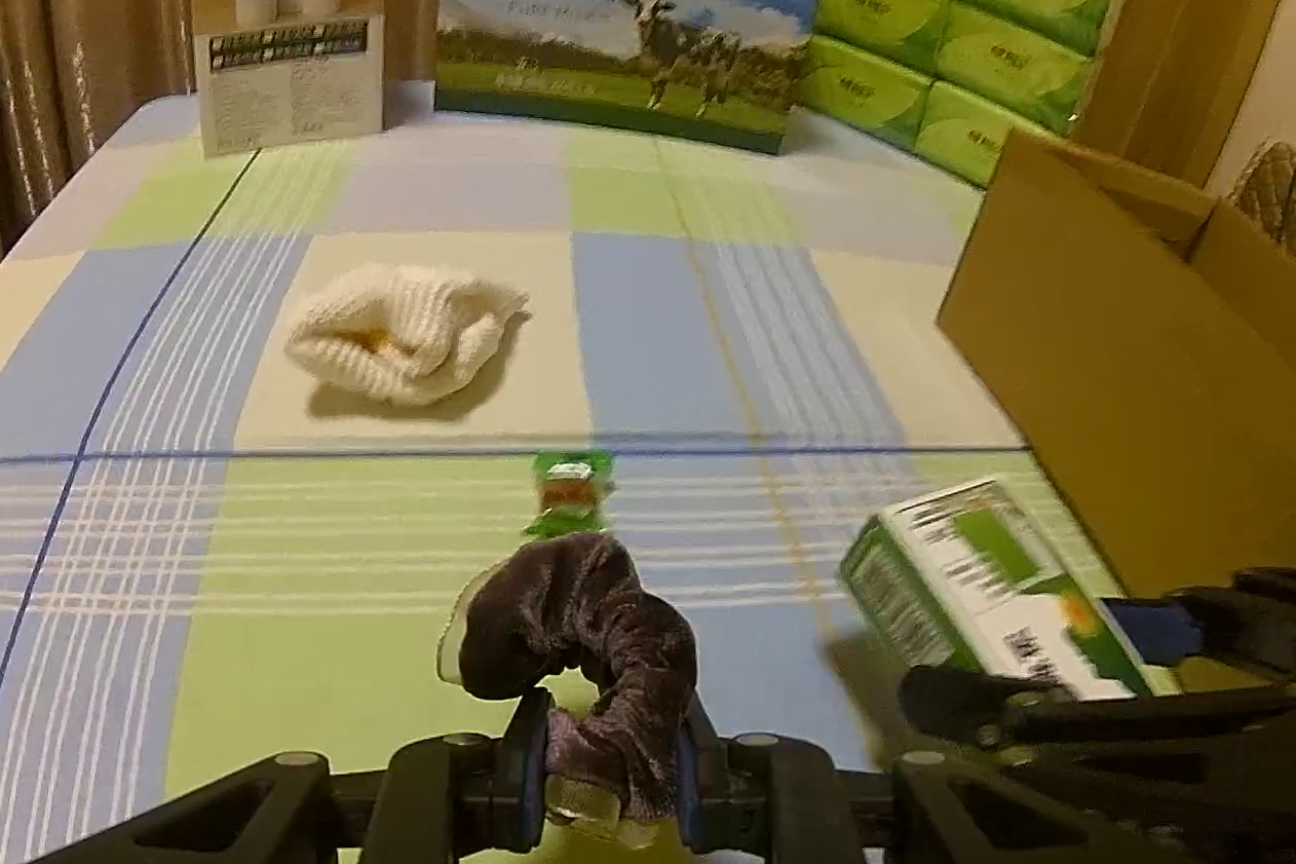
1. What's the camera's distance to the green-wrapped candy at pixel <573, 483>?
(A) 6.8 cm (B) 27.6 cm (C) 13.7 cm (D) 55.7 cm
B
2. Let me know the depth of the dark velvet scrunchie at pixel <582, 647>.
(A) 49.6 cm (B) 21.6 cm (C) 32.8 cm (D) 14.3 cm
D
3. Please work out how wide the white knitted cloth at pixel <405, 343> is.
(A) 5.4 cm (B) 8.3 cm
A
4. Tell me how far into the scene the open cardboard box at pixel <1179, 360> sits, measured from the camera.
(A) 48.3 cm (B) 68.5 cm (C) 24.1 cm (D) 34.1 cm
C
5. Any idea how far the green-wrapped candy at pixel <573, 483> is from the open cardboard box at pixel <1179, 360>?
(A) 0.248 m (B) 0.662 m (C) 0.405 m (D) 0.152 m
A
